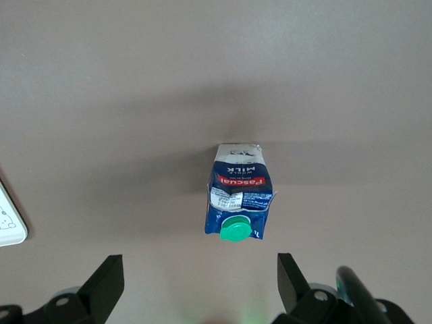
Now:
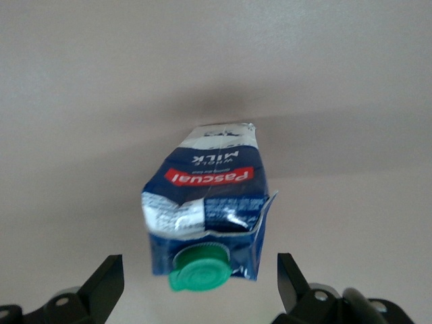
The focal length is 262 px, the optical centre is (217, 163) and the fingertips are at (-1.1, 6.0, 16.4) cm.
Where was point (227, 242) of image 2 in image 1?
[250, 216]
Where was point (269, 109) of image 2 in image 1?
[271, 136]
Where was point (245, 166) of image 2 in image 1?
[260, 176]
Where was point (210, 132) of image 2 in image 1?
[234, 151]
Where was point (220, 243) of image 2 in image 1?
[246, 216]
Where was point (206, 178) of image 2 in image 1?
[238, 182]
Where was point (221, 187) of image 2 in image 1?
[248, 187]
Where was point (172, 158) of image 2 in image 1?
[216, 168]
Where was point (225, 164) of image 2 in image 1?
[247, 174]
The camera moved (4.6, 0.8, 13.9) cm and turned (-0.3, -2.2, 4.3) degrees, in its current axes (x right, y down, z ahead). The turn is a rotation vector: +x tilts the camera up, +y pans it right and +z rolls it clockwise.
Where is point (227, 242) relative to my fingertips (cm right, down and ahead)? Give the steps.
Match in image 1: (250, 216)
Lens distortion: small
With the camera's turn undone = (250, 216) rotated by (0.3, 2.2, -4.3) degrees = (264, 212)
Disparity in x = 264 - 227 = 37 px
Pixels from centre = 264 - 217 = 47 px
Depth = (focal length * move right - pixels from centre * move ahead) / disparity = (262 * 4.6 - 47 * 13.9) / 37 = (1205.2 - 653.3) / 37 = 551.9 / 37 = 14.9 cm
Right of the camera = (x - centre x) * depth / focal length = (227 - 217) * 14.9 / 262 = 0.6 cm
Down from the camera = (y - centre y) * depth / focal length = (242 - 163) * 14.9 / 262 = 4.5 cm
Offset = (right, down, depth) - fingertips = (0.6, 4.5, 14.9) - (-1.1, 6.0, 16.4) = (1.7, -1.5, -1.5) cm
Is that point where the fingertips would close? maybe
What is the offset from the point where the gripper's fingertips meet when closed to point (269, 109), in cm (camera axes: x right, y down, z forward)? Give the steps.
Match in image 1: (271, 136)
Lens distortion: small
With the camera's turn undone = (271, 136) rotated by (0.3, 2.2, -4.3) degrees = (279, 130)
Disparity in y = 130 - 109 = 21 px
Pixels from centre = 130 - 163 = -33 px
Depth = (focal length * move down - pixels from centre * move ahead) / disparity = (262 * 0.8 - (-33) * 13.9) / 21 = (209.6 - (-458.7)) / 21 = 668.3 / 21 = 31.8 cm
Right of the camera = (x - centre x) * depth / focal length = (269 - 217) * 31.8 / 262 = 6.3 cm
Down from the camera = (y - centre y) * depth / focal length = (109 - 163) * 31.8 / 262 = -6.6 cm
Offset = (right, down, depth) - fingertips = (6.3, -6.6, 31.8) - (-1.1, 6.0, 16.4) = (7.4, -12.6, 15.4) cm
Is that point where the fingertips would close? no
